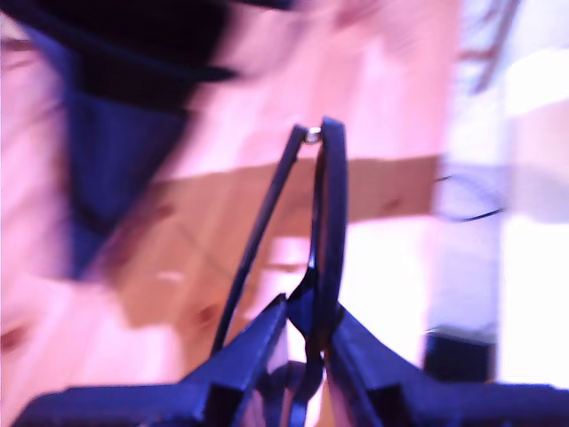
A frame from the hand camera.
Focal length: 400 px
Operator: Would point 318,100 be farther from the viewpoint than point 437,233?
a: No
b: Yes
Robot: b
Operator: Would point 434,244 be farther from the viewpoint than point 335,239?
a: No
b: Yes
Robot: b
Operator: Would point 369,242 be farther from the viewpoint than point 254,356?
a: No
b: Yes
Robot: b
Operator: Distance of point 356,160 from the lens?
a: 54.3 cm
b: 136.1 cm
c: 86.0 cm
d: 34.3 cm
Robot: d
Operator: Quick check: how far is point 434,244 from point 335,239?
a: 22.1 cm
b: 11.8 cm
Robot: a
